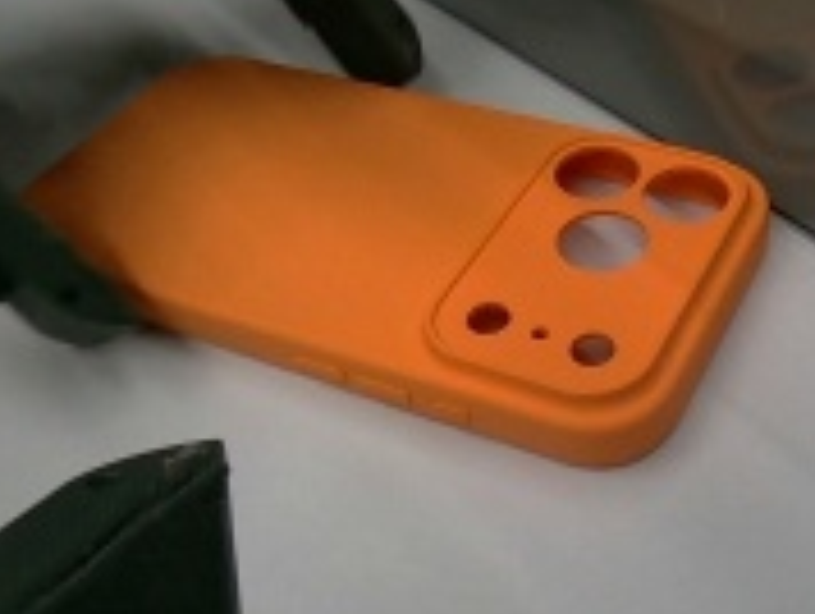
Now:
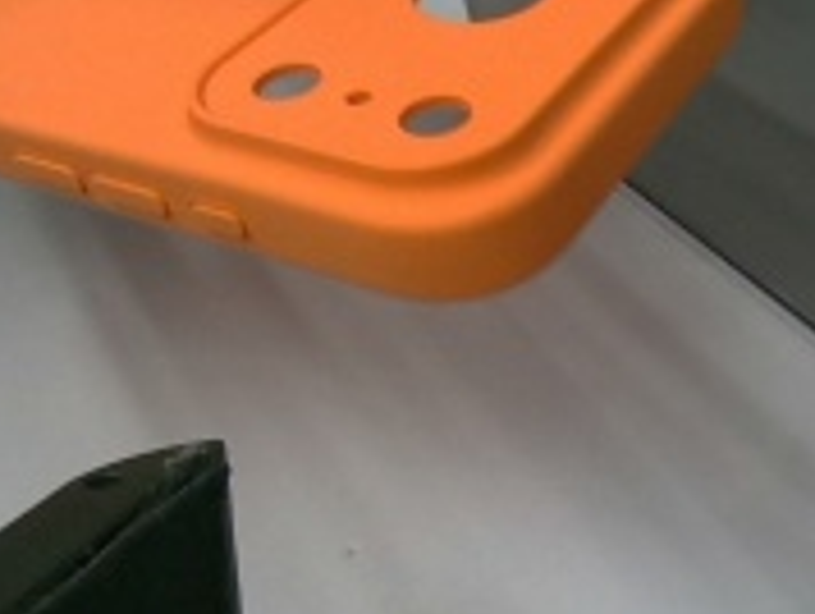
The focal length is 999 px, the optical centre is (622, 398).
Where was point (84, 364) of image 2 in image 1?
hidden
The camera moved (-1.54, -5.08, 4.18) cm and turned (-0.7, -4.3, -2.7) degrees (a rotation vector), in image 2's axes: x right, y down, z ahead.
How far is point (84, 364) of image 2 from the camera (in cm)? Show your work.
In image 1: hidden, so can't triangulate
Estimated depth ≈ 19.9 cm
